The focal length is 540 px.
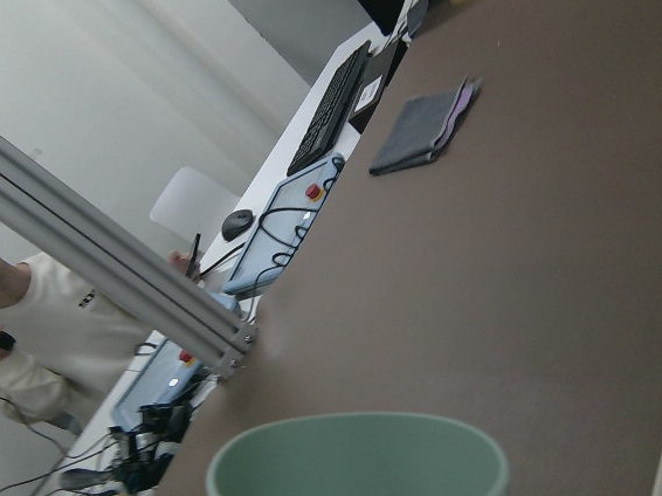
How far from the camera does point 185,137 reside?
2.64 metres

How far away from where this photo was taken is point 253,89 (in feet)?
8.11

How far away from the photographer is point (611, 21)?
1.807 feet

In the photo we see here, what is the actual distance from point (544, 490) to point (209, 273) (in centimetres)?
106.3

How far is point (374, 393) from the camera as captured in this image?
446 mm

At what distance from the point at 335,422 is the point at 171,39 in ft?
8.59

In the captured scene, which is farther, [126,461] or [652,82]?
[126,461]

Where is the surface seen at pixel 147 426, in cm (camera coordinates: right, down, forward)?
(-24.6, 24.0, 72.3)

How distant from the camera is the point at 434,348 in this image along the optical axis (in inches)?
16.98

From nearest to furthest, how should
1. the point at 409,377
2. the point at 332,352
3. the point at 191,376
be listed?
the point at 409,377 → the point at 332,352 → the point at 191,376

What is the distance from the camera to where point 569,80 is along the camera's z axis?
540mm

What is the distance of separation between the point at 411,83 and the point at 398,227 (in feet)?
1.10

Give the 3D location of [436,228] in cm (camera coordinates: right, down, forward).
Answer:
(10.4, -1.9, 53.9)

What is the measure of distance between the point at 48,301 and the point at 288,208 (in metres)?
0.74

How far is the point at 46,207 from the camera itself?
54.0cm

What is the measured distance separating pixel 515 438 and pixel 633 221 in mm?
169

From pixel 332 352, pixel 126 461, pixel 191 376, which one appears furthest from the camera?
pixel 191 376

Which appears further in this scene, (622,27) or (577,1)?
(577,1)

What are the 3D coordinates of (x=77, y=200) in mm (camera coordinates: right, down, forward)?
(-260, -49, 554)

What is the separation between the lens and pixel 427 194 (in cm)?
59.3

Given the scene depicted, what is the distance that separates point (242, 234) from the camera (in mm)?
1267

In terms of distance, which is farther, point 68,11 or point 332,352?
point 68,11

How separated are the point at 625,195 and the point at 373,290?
0.786 ft
